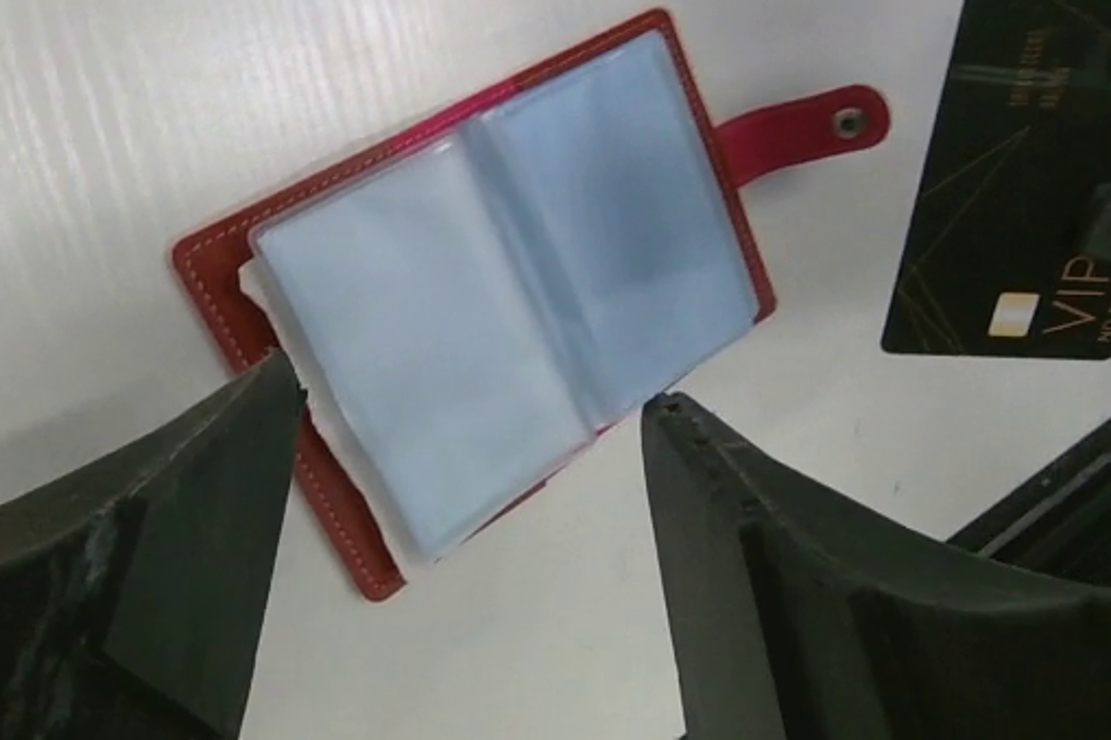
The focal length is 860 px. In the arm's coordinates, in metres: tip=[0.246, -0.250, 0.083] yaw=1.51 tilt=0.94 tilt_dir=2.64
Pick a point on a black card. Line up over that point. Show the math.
Black card: at (1074, 88)
Spot straight below the gripper: (341, 368)
Error right in the picture ≈ 0.111 m
Error up in the picture ≈ 0.060 m
Picture right, in the arm's axes = (cos(yaw), sin(yaw)) = (cos(1.51), sin(1.51)) = (0.061, 0.998)
Picture up, in the arm's axes = (-sin(yaw), cos(yaw)) = (-0.998, 0.061)
Move = error right * picture right + error up * picture up = 0.111 * (0.061, 0.998) + 0.060 * (-0.998, 0.061) = (-0.053, 0.114) m
New position = tip + move = (0.246, -0.250) + (-0.053, 0.114) = (0.193, -0.136) m
Length of the move = sqrt((-0.053)^2 + 0.114^2) = 0.126 m
Lined up to begin with (within 0.02 m)? 0.126 >= 0.02, so no
